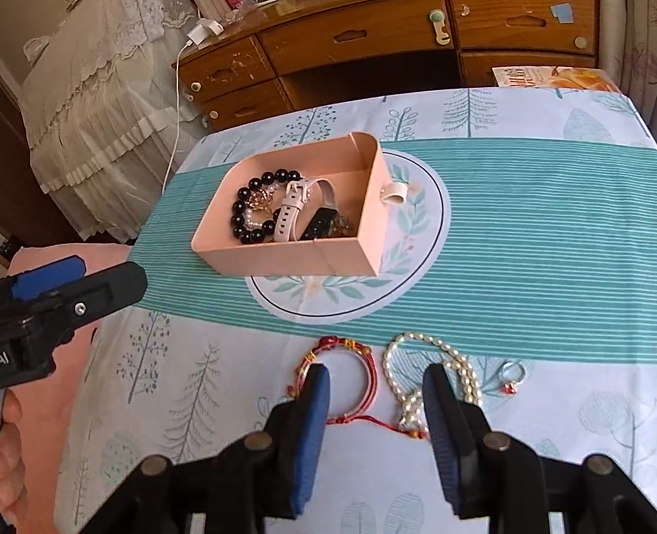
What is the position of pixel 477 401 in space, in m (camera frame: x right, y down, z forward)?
(0.091, 0.084, 0.194)

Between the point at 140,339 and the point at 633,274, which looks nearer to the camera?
the point at 633,274

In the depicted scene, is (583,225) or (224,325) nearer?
(583,225)

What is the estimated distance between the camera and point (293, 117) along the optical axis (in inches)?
19.23

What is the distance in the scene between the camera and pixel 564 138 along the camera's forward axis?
284 mm

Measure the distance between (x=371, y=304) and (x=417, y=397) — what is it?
0.272 feet

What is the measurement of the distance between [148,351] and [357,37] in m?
0.800

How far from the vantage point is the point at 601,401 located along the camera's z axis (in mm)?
160

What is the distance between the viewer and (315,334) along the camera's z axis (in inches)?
10.72

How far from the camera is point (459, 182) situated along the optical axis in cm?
30.2

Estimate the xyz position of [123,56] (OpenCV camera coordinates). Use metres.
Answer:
(-0.753, -0.741, 0.937)

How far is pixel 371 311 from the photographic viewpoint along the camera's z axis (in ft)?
0.868

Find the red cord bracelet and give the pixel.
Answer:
(342, 381)

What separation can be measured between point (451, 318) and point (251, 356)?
163 mm

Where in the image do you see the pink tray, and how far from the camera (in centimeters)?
(351,257), 26.4 centimeters

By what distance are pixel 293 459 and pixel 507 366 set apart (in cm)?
18.0

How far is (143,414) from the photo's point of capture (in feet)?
0.975

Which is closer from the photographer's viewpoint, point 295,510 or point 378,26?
point 295,510

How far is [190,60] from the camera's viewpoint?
0.898 metres
